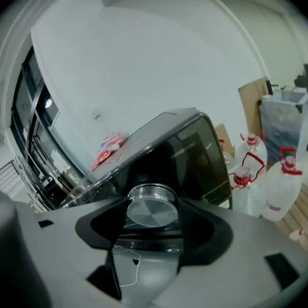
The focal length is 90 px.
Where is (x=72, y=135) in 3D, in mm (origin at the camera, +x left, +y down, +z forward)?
(1367, -309, 1186)

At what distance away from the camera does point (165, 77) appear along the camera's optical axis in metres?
0.621

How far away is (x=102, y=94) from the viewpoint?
0.676 meters

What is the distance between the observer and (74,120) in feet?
2.524

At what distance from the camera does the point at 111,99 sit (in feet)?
2.298

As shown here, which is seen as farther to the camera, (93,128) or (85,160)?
(85,160)

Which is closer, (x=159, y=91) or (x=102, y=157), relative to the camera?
(x=102, y=157)

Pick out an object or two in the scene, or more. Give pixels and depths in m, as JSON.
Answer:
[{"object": "round silver dial", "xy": [150, 212], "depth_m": 0.086}]

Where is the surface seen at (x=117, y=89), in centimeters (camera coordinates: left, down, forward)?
(31.4, -56.1, 66.4)

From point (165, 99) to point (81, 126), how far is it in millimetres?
900

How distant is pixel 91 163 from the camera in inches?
55.82

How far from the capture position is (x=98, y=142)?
88.6cm

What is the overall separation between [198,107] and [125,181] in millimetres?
878

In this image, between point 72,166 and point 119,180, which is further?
point 72,166

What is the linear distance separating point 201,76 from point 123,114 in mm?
770

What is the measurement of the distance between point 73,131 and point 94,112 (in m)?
0.359

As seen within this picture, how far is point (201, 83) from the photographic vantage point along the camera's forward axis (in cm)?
62.5

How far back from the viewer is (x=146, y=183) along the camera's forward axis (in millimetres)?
96
